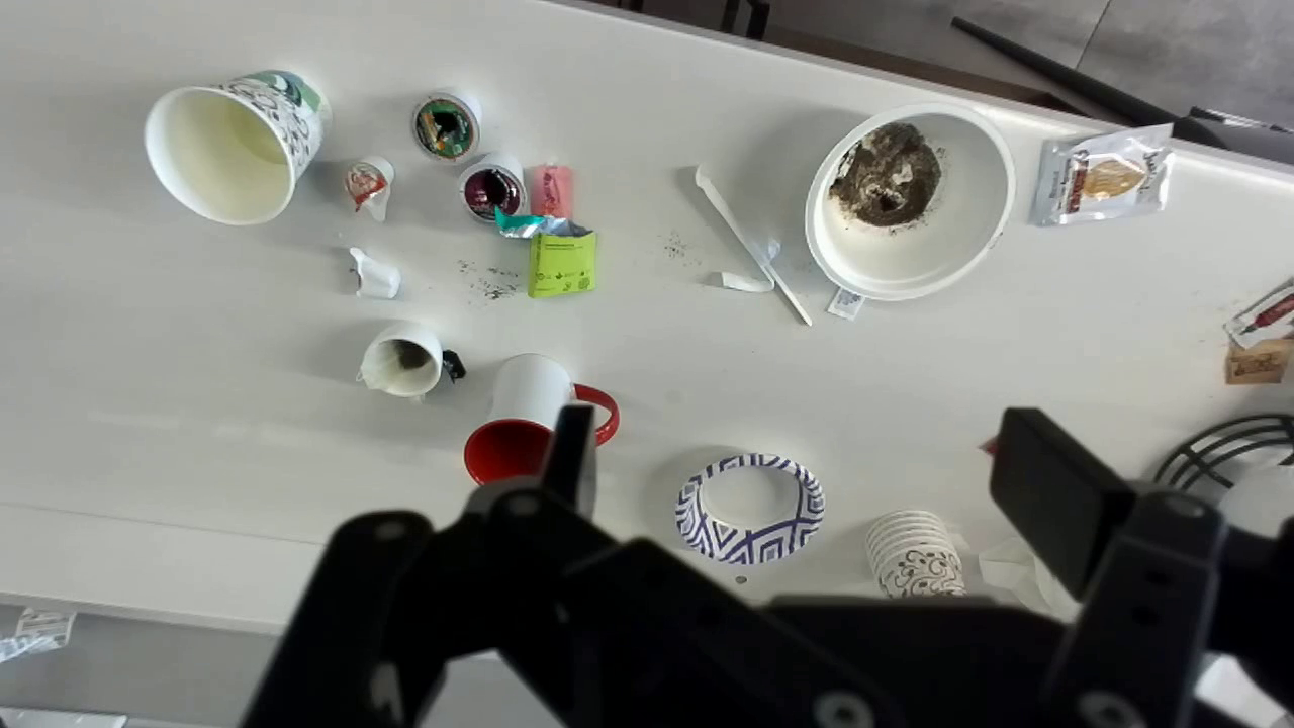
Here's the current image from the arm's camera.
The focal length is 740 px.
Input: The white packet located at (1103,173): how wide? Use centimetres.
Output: 6.9 cm
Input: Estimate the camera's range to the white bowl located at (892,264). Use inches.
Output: 24.0 in
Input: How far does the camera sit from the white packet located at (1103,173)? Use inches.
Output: 22.9 in
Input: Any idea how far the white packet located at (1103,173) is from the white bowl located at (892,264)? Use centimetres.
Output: 17.2 cm
